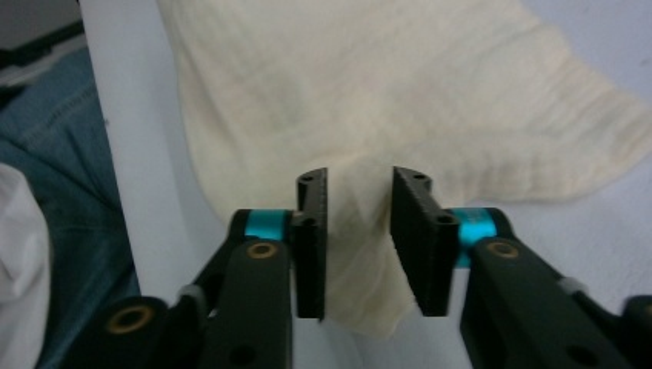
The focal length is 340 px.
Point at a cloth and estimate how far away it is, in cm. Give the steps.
Pixel: (431, 93)
Edge pixels: (194, 167), (629, 167)
Size in pixels = 629 - 194 = 435 px
Real size ~ 17.0 cm
Distance = focal length * real size / size in pixels = 340 * 17.0 / 435 = 13.3 cm
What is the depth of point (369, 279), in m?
0.098
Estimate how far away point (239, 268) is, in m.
0.063
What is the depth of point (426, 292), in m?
0.072
